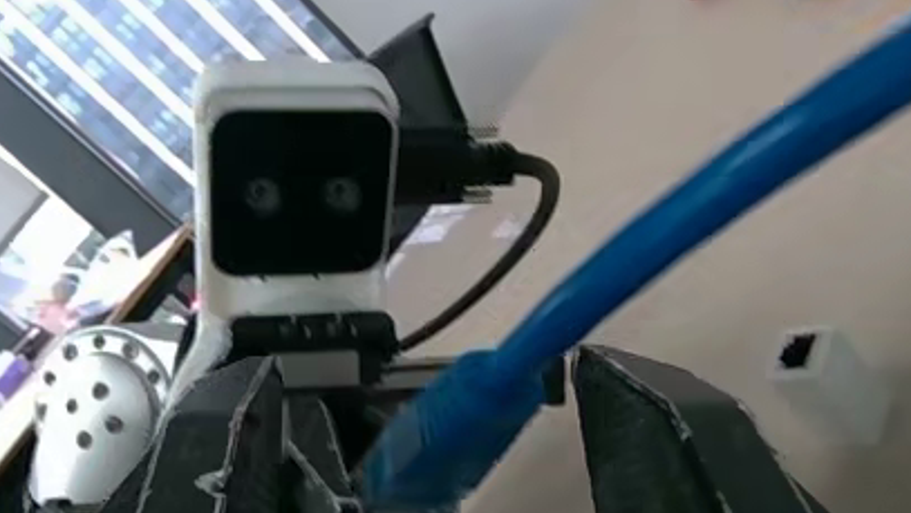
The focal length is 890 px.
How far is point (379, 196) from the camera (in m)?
0.21
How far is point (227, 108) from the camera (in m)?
0.20
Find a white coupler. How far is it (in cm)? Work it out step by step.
Position in the image: (824, 379)
Edge pixels: (784, 338), (880, 434)
Apparent size = sqrt((880 - 784)**2 + (434 - 338)**2) = 136 px
True size ~ 3.8 cm
Depth = focal length * true size / apparent size = 890 * 3.8 / 136 = 24.9 cm
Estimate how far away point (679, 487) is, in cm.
7.1
